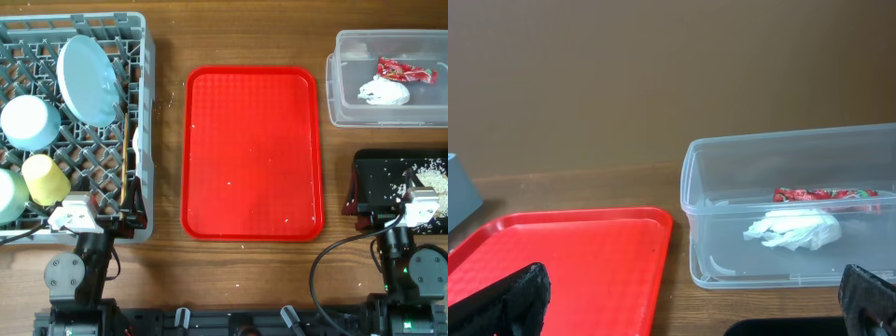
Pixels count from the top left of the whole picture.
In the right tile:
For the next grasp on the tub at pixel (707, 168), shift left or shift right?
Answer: I'd say right.
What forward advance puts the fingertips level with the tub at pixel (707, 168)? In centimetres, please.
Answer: About 33.6 centimetres, forward only.
